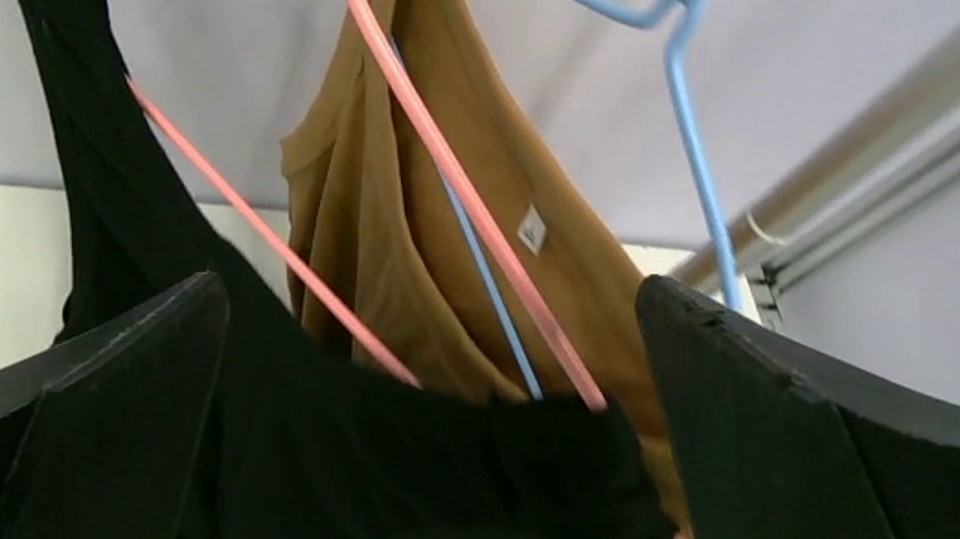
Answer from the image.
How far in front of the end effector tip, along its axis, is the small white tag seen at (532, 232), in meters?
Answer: 0.081
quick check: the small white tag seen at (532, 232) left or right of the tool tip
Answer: right
